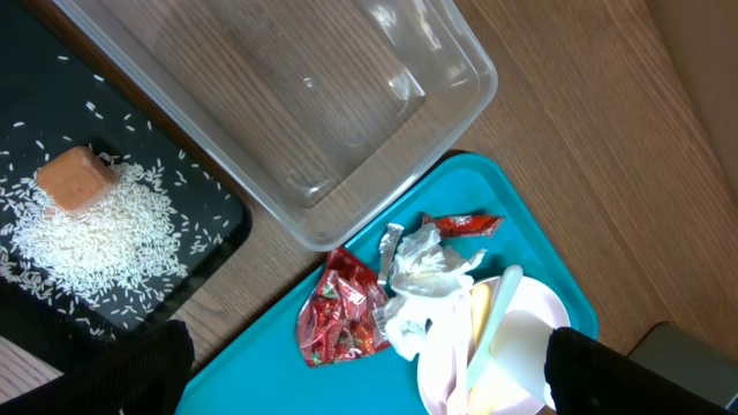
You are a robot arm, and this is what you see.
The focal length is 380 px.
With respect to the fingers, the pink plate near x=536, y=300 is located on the right.
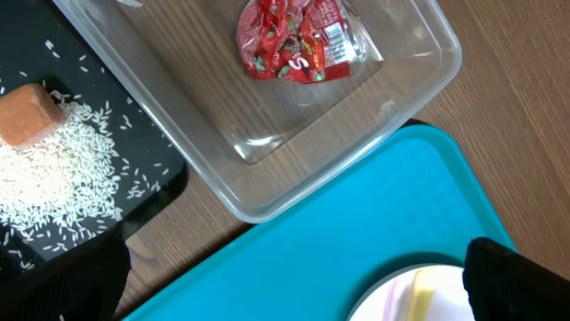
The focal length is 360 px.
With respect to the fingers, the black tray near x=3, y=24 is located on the left.
